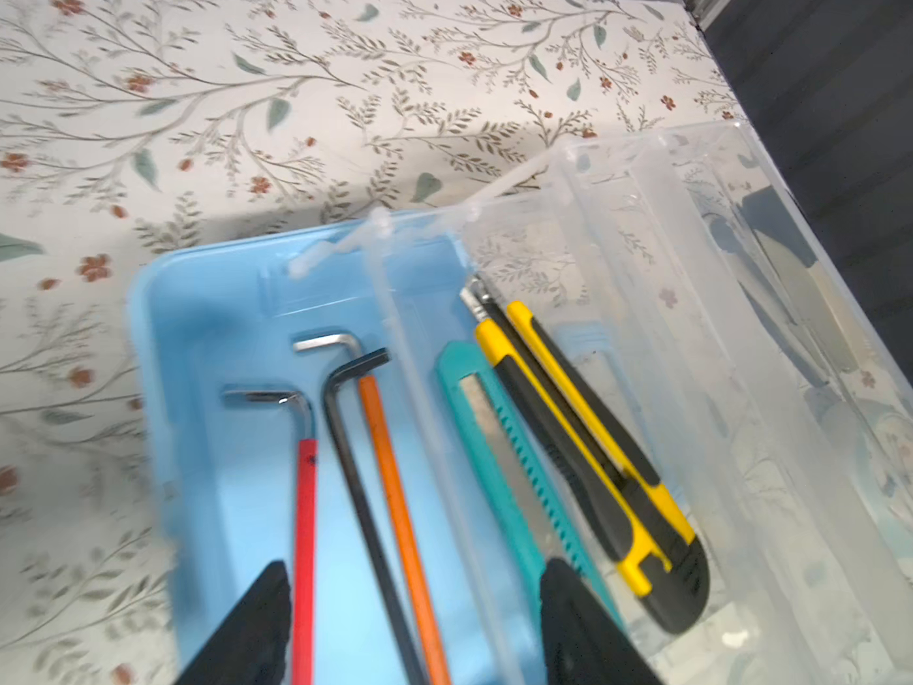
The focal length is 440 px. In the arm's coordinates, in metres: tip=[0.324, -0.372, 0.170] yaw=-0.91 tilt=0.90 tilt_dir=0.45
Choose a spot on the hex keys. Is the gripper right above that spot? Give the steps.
Hex keys: pixel (306, 518)
Where the gripper would land: (338, 558)
Offset right in the image ≈ -0.018 m
Offset up in the image ≈ 0.018 m
Image right, in the arm's axes = (cos(yaw), sin(yaw)) = (cos(-0.91), sin(-0.91)) = (0.614, -0.790)
Image up, in the arm's axes = (-sin(yaw), cos(yaw)) = (0.790, 0.614)
Move = offset right * image right + offset up * image up = -0.018 * (0.614, -0.790) + 0.018 * (0.790, 0.614) = (0.003, 0.025) m
Goal = tip + move = (0.324, -0.372) + (0.003, 0.025) = (0.327, -0.347) m
Length of the move = sqrt(0.003^2 + 0.025^2) = 0.025 m
Lined up (within 0.02 m)? 0.025 >= 0.02, so no
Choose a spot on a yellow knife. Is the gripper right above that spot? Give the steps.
Yellow knife: pixel (587, 458)
Where the gripper would land: (338, 558)
Offset right in the image ≈ 0.094 m
Offset up in the image ≈ 0.037 m
Image right, in the arm's axes = (cos(yaw), sin(yaw)) = (cos(-0.91), sin(-0.91)) = (0.614, -0.790)
Image up, in the arm's axes = (-sin(yaw), cos(yaw)) = (0.790, 0.614)
Move = offset right * image right + offset up * image up = 0.094 * (0.614, -0.790) + 0.037 * (0.790, 0.614) = (0.087, -0.052) m
Goal = tip + move = (0.324, -0.372) + (0.087, -0.052) = (0.411, -0.424) m
Length of the move = sqrt(0.087^2 + (-0.052)^2) = 0.101 m
Lined up (within 0.02 m)? 0.101 >= 0.02, so no
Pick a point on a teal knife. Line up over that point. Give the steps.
Teal knife: pixel (505, 458)
Where the gripper would land: (338, 558)
Offset right in the image ≈ 0.060 m
Offset up in the image ≈ 0.037 m
Image right, in the arm's axes = (cos(yaw), sin(yaw)) = (cos(-0.91), sin(-0.91)) = (0.614, -0.790)
Image up, in the arm's axes = (-sin(yaw), cos(yaw)) = (0.790, 0.614)
Move = offset right * image right + offset up * image up = 0.060 * (0.614, -0.790) + 0.037 * (0.790, 0.614) = (0.066, -0.025) m
Goal = tip + move = (0.324, -0.372) + (0.066, -0.025) = (0.390, -0.397) m
Length of the move = sqrt(0.066^2 + (-0.025)^2) = 0.071 m
Lined up to begin with (within 0.02 m)? 0.071 >= 0.02, so no
